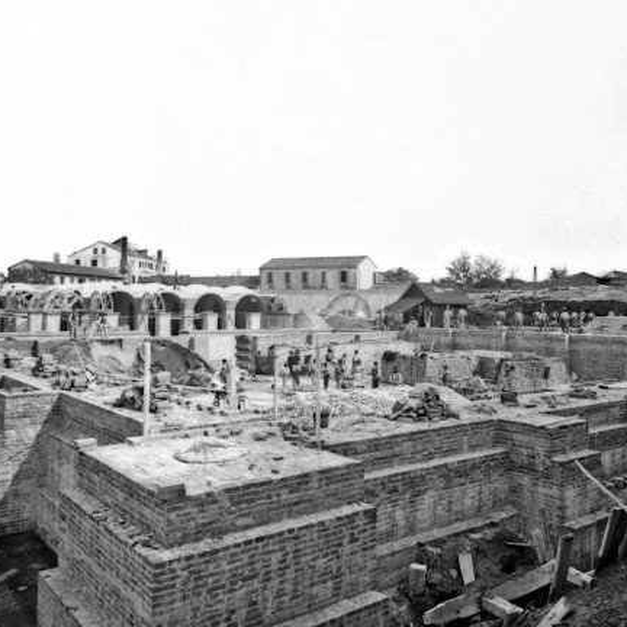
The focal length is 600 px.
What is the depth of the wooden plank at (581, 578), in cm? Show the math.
Opposite edges: (566, 578), (593, 578)
True size: about 29.6 cm
Size in the image = 593 - 566 = 27 px
Depth = focal length * true size / size in the image = 600 * 29.6 / 27 = 657.8 cm
